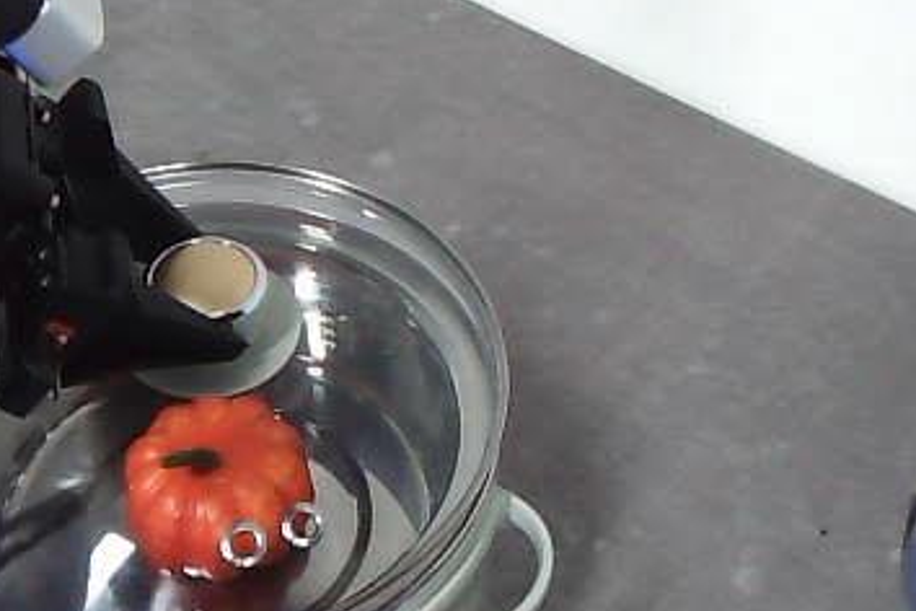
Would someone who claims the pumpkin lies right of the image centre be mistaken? Yes
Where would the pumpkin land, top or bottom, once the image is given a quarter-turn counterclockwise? Bottom
